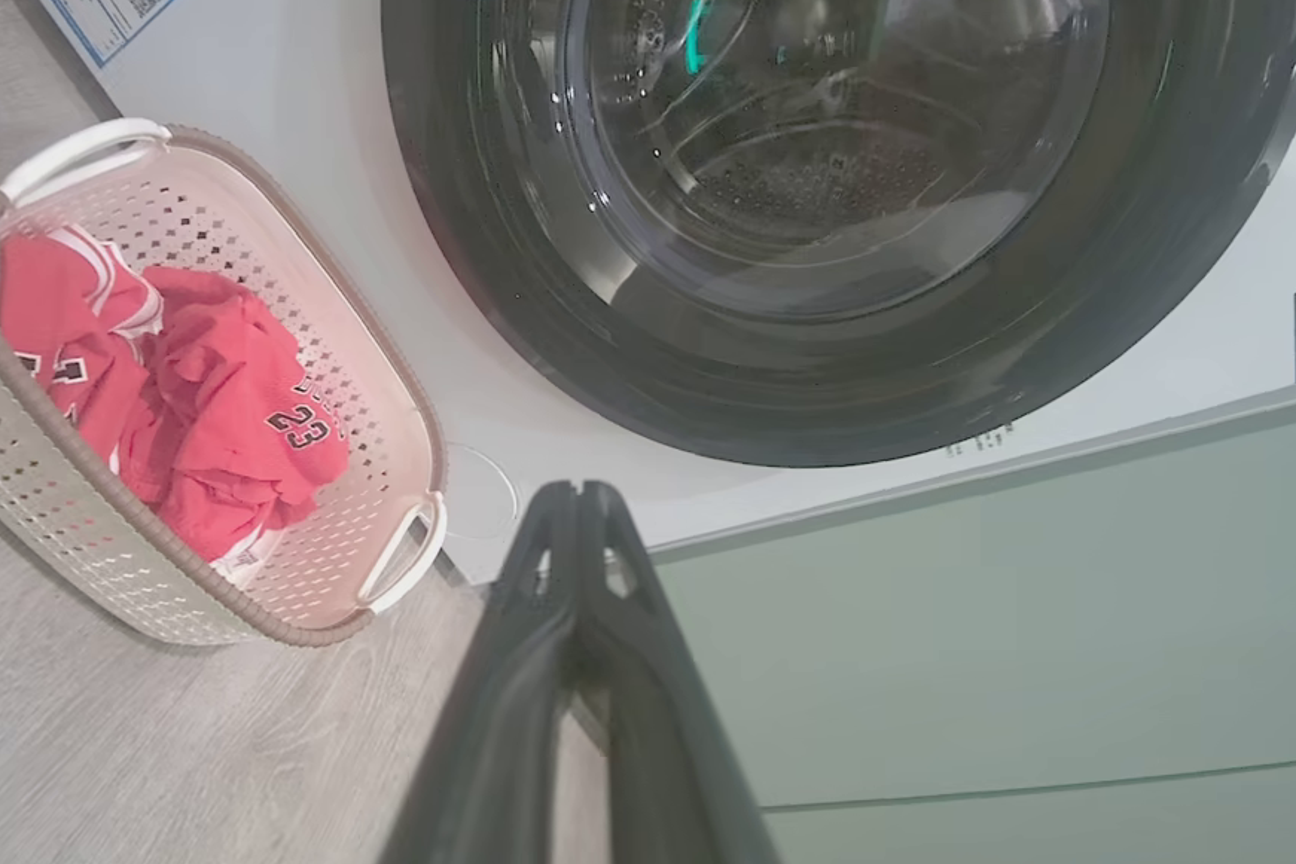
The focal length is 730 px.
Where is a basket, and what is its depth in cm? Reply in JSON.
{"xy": [165, 192], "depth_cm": 45.6}
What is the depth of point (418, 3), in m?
0.42
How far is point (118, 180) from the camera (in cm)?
41.3
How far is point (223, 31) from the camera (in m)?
0.49
